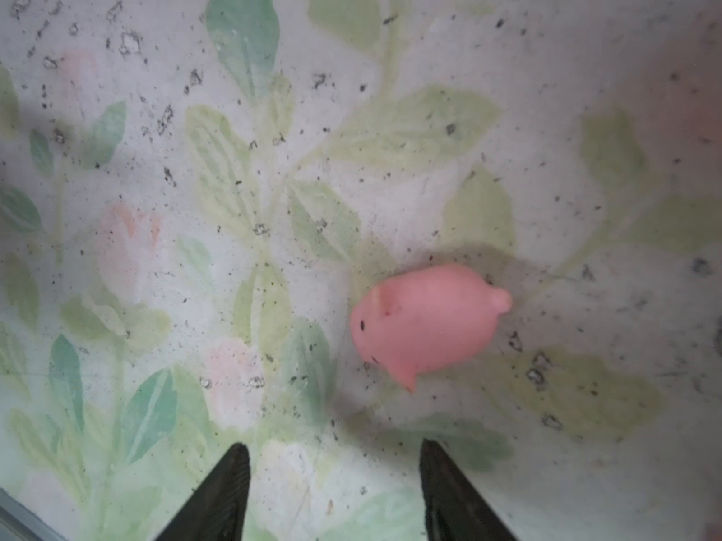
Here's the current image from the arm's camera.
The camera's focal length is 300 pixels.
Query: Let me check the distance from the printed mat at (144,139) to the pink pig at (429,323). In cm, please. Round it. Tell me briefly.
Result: Straight line: 14 cm.
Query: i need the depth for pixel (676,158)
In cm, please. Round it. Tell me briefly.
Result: It's roughly 10 cm from the lens.
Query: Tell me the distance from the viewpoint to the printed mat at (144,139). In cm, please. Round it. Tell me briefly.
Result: It's roughly 13 cm from the lens.
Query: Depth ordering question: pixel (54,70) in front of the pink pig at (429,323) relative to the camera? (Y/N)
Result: N
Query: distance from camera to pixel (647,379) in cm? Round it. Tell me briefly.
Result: Looks like 11 cm.
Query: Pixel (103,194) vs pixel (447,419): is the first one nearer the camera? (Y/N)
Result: N
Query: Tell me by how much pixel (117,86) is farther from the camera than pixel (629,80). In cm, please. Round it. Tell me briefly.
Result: Looks like 3 cm.
